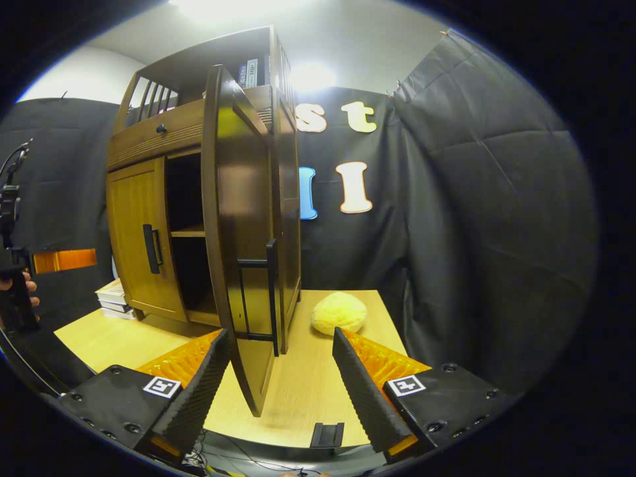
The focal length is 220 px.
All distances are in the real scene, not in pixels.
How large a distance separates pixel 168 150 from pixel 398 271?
1.064 meters

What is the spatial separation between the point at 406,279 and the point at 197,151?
1055 mm

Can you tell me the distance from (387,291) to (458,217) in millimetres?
539

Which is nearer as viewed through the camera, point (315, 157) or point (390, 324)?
point (390, 324)

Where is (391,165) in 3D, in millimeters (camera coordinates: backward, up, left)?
(-972, 413, -386)

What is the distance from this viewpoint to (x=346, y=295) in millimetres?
597

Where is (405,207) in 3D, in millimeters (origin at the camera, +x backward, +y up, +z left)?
(-978, 171, -438)

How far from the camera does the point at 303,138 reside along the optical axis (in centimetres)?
96.1

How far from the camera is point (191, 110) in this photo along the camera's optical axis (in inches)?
12.61

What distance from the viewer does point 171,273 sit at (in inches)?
16.58

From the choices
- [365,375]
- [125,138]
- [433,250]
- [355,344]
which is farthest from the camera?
[433,250]

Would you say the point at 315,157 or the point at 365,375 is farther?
the point at 315,157

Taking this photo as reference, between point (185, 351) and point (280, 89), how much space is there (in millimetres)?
530

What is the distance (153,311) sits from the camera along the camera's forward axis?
0.453 m

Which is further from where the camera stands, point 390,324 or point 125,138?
point 390,324

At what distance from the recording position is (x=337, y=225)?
985mm

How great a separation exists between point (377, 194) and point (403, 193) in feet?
0.442

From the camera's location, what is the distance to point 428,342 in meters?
0.777

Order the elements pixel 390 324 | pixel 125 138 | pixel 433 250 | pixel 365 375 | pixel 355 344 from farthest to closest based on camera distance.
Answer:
pixel 433 250 → pixel 390 324 → pixel 125 138 → pixel 355 344 → pixel 365 375

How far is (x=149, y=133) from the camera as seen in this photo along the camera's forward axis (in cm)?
32.5

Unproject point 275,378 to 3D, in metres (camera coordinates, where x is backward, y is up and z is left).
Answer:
(-0.378, -0.363, 0.079)

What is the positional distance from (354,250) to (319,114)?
0.826 m

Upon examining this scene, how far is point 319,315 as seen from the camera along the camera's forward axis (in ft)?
1.786
